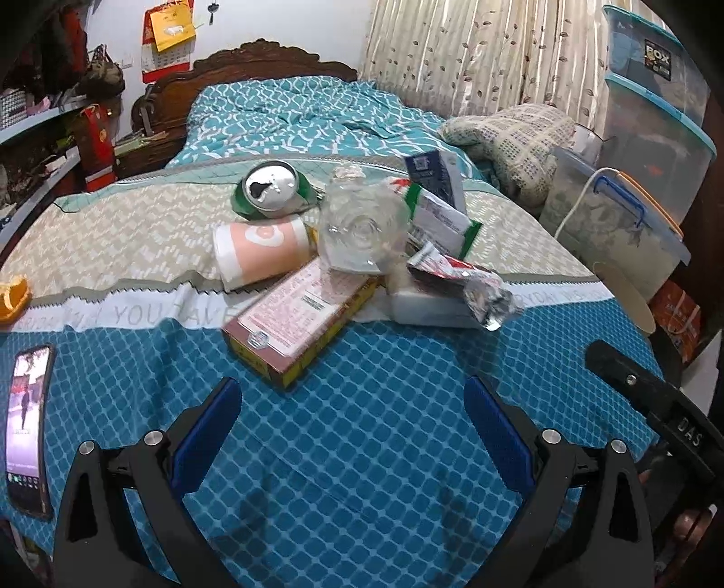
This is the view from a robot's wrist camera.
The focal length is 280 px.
1. Give me the depth of the green-white packet located at (441, 217). Give it in centimeters.
24
2. Distance of the blue-white carton located at (434, 174) from the lens in centimeters?
24
3. In terms of distance from the camera, does the crushed green can located at (271, 187) exceed the foil wrapper located at (470, 282)? (Y/N)
Y
4. What's the straight distance from the green-white packet located at (441, 217) over to the foil wrapper located at (470, 282) in centimeters?
9
5. what's the real distance the crushed green can located at (271, 187) to the blue-white carton located at (434, 174)
Give it in centimeters.
16
